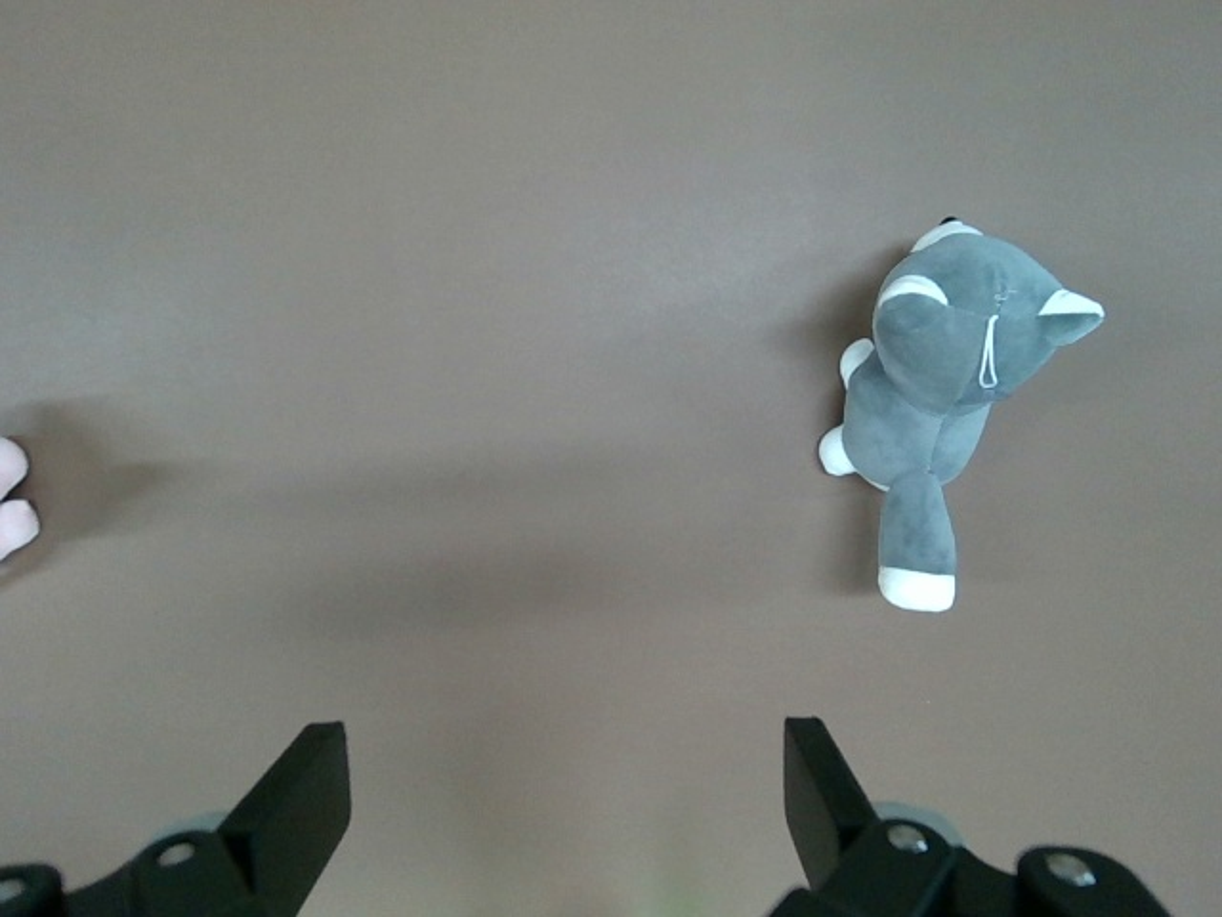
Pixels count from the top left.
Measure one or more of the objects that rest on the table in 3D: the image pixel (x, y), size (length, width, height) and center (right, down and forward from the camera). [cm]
1. gray plush toy: [969, 316], [26.0, 12.5, 15.2], [21.5, -3.4, 53.5] cm

